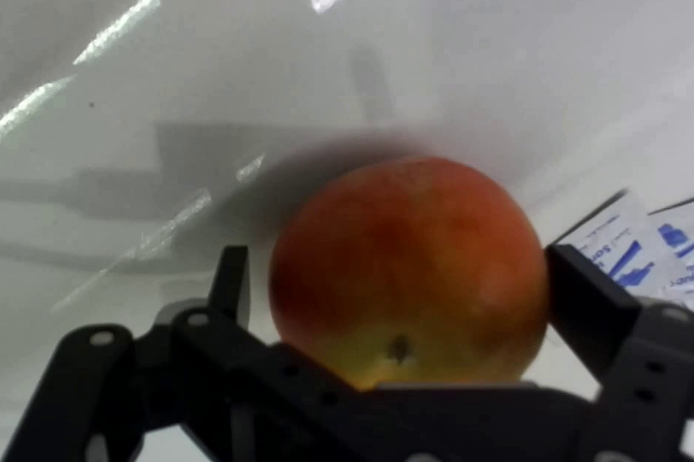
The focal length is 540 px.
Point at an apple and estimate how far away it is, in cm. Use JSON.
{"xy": [410, 282], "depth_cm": 12.5}
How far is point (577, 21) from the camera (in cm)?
15.7
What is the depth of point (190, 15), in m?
0.14
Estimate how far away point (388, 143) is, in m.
0.17
